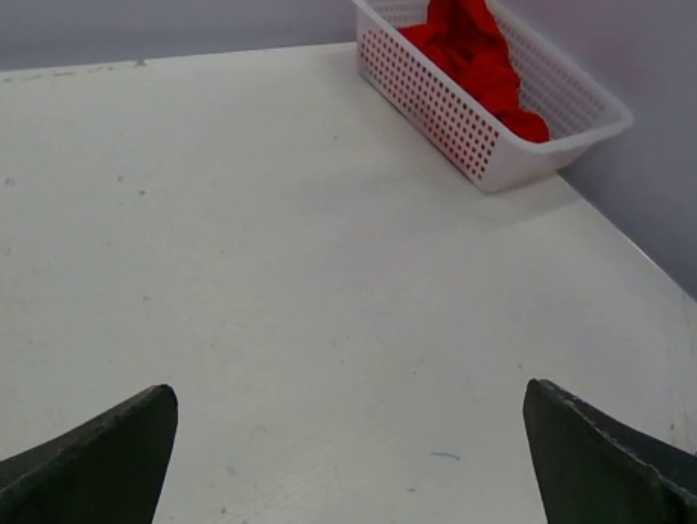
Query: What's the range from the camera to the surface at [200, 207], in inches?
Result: Somewhere near 22.9 in.
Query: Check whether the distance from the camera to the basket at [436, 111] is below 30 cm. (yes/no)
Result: No.
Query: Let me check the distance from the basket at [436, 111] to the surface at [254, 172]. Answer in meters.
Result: I'd say 0.241 m.
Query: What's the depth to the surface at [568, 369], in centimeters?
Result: The camera is 57.2 cm from the surface at [568, 369].
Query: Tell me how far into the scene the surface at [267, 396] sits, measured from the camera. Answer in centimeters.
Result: The depth is 46.5 cm.
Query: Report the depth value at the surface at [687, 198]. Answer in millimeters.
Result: 750 mm, roughly.
